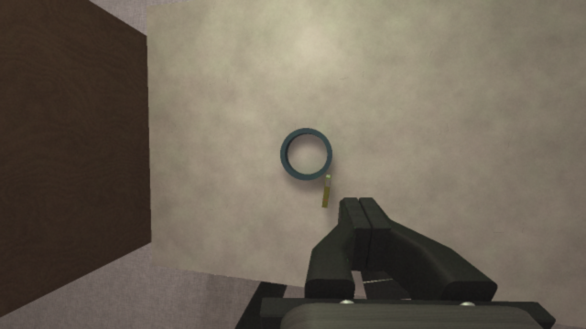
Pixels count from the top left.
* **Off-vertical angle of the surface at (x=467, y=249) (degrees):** 90°
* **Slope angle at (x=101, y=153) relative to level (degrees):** 90°
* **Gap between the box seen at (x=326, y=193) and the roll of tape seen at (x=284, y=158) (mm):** 6 mm
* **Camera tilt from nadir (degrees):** 11°
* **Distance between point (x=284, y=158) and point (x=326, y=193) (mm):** 101 mm
